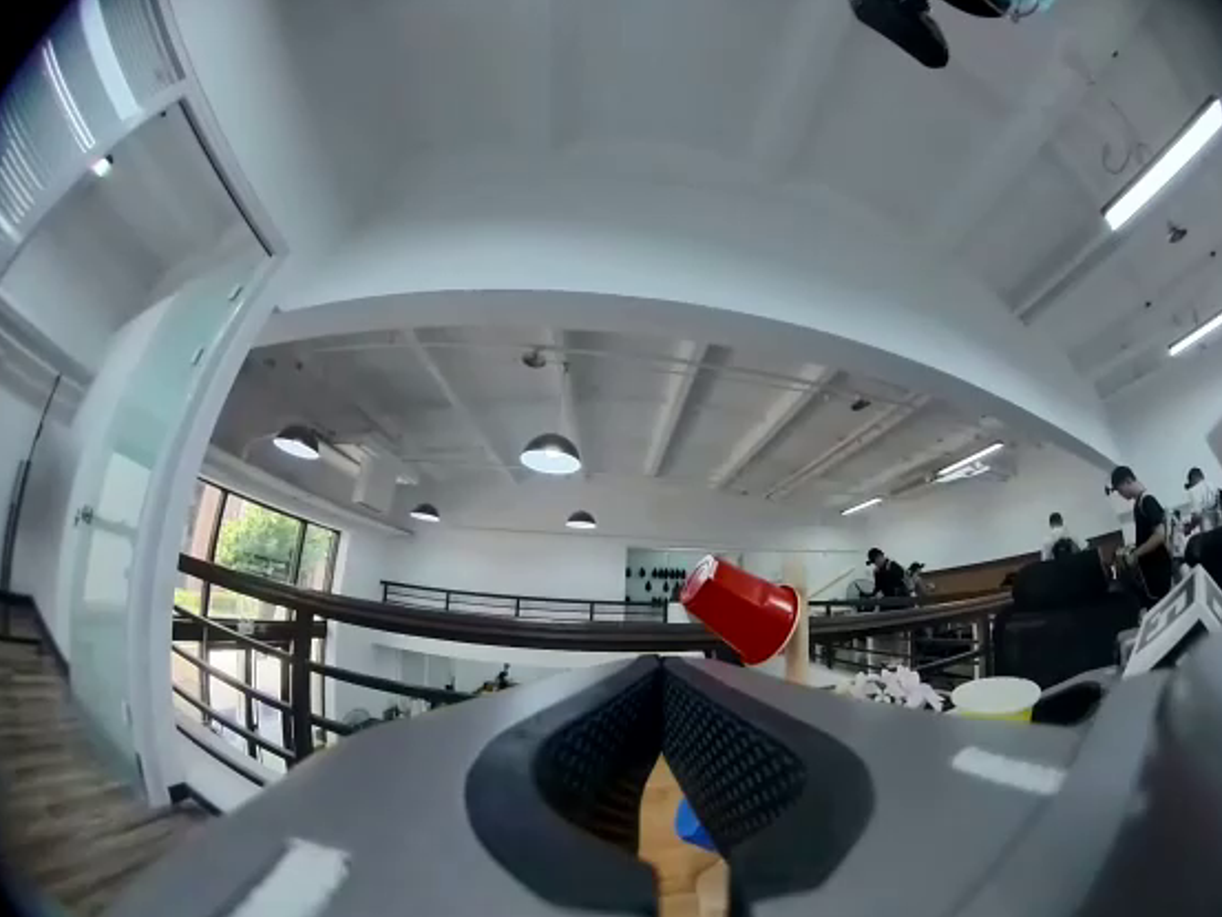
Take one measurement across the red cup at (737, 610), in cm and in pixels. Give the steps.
Real size ≈ 5.6 cm
Endpoints: (725, 641), (752, 575)
Size in the image = √((752 - 725)² + (641 - 575)²) = 71 px
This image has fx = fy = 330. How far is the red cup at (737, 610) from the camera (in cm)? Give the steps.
Distance = focal length × real size / size in the image = 330 × 5.6 / 71 = 26.0 cm
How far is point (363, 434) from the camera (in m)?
3.887
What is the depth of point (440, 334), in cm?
281.8
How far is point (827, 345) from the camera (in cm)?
131.6
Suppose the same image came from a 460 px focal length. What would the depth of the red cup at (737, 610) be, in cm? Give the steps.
Distance = focal length × real size / size in the image = 460 × 5.6 / 71 = 36.3 cm
